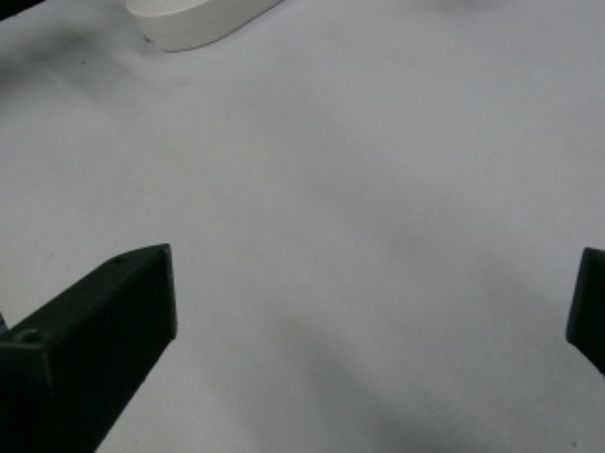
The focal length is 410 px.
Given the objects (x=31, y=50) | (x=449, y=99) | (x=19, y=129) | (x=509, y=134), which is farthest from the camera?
(x=31, y=50)

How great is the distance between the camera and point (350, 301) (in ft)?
0.545

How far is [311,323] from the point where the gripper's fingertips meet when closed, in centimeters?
6.4

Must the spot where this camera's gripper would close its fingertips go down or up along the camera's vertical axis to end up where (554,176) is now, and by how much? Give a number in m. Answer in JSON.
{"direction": "up", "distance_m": 0.028}

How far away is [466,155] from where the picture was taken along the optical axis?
194mm

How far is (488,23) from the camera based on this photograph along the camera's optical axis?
0.249m

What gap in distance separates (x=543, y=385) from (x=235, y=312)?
119mm

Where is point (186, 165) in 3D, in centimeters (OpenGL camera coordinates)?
(-6.8, 3.6, -24.6)

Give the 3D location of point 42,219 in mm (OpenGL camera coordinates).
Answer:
(-153, 4, -251)

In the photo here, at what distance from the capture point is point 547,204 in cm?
16.6

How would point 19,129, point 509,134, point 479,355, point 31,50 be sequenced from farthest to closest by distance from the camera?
point 31,50 → point 19,129 → point 509,134 → point 479,355

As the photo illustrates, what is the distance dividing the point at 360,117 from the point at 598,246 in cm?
13.3

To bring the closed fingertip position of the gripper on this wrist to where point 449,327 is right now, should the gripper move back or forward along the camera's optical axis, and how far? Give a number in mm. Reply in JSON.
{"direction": "forward", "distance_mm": 37}

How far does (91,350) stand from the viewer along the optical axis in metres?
0.067

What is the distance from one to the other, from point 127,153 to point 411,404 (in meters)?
0.224

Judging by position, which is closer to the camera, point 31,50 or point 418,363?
point 418,363

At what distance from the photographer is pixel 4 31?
0.471 m

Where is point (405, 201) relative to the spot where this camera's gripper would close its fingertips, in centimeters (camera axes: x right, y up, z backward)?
(3.2, 1.8, -7.6)

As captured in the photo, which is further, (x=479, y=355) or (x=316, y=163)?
(x=316, y=163)

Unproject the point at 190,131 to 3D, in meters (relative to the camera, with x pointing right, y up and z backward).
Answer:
(-0.071, 0.061, -0.265)

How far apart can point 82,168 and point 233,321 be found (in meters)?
0.166

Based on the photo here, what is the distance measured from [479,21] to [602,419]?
0.234 metres

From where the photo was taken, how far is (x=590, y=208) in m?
0.160

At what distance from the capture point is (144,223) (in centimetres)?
22.5

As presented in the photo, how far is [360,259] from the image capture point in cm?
17.6

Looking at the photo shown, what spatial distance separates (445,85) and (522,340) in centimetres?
14.8

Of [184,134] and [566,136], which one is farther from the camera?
[184,134]
